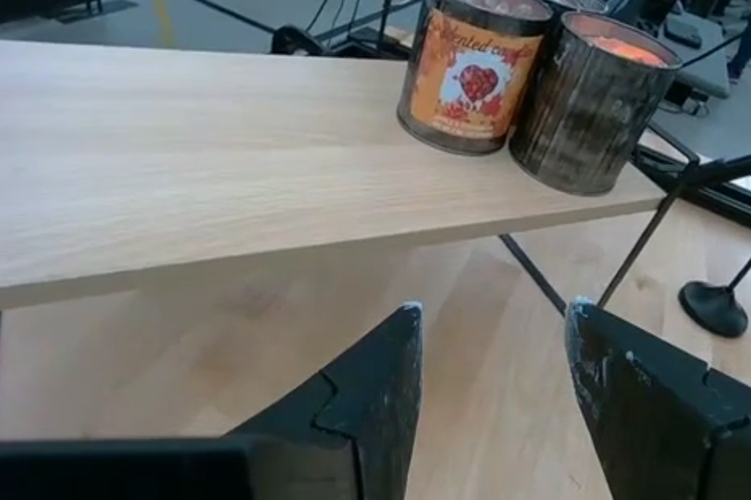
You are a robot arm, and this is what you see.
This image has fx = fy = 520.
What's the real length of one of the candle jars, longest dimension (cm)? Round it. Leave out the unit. 11
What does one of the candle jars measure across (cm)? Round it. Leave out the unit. 7
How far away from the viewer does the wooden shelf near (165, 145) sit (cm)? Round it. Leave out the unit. 26
